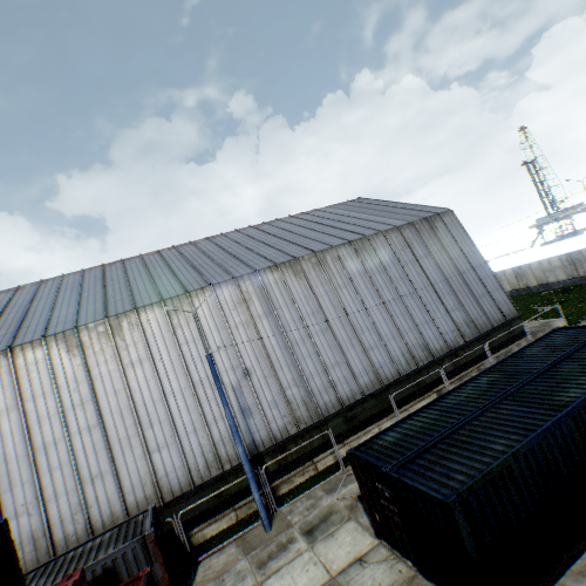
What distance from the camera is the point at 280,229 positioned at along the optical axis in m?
33.2

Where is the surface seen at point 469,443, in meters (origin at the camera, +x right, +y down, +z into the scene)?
(5.09, 4.30, 10.77)

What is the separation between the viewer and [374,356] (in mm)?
23470

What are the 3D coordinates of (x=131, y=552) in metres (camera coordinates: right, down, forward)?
(-5.26, 8.52, 13.24)

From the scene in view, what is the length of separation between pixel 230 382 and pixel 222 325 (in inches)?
129

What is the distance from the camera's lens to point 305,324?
23115 millimetres

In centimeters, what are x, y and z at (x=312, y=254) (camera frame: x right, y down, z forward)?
(138, -262, 2521)

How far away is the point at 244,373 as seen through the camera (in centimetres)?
2137

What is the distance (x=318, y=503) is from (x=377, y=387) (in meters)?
7.92

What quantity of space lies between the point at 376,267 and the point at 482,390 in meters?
13.2

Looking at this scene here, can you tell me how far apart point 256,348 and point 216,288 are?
4327 millimetres

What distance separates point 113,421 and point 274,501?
881cm

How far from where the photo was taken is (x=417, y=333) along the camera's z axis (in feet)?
81.3

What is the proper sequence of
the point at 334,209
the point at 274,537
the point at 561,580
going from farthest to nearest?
the point at 334,209 > the point at 274,537 > the point at 561,580

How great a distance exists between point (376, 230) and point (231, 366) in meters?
14.6

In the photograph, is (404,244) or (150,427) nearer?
(150,427)

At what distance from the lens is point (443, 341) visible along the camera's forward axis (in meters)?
25.0

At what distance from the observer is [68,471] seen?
59.3 feet

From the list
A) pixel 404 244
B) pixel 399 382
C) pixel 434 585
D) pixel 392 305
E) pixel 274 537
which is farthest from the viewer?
pixel 404 244

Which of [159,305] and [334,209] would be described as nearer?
[159,305]

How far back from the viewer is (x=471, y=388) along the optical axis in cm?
1461

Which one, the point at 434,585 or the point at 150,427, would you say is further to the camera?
the point at 150,427

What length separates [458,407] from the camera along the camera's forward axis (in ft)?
44.0
